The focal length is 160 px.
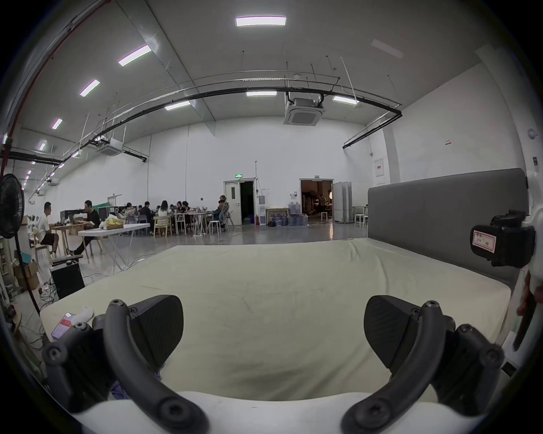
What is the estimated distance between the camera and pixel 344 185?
21.353 feet

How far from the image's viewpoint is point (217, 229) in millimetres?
5134

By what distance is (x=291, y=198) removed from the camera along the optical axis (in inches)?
290.00

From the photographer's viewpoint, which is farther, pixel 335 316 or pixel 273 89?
pixel 273 89

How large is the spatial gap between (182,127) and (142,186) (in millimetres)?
3873

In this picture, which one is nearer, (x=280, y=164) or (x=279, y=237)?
(x=279, y=237)

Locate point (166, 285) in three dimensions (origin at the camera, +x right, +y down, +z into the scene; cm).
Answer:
(-51.3, 33.0, 63.1)

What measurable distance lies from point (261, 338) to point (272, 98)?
743.6 centimetres

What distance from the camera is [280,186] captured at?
7314 mm

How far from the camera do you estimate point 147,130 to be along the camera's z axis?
616.8 cm

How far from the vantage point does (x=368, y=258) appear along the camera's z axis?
89.0 centimetres

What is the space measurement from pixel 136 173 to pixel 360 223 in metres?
11.556

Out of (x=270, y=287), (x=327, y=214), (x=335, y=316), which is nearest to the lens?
(x=335, y=316)

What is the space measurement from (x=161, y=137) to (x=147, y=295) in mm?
9592

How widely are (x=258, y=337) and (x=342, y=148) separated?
8.816 metres

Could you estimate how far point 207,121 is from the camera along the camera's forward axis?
592.7cm

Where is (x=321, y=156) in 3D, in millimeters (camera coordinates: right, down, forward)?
(2453, -2992, 7331)

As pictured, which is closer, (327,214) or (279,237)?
(279,237)

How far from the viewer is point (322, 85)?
167.61 inches

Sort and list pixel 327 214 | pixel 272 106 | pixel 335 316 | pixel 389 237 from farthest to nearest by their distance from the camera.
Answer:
pixel 327 214 > pixel 272 106 > pixel 389 237 > pixel 335 316

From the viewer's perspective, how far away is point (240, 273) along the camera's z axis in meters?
0.832

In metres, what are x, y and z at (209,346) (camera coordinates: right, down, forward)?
(-0.161, 0.337, 0.311)

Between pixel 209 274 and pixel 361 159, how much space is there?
29.766 ft
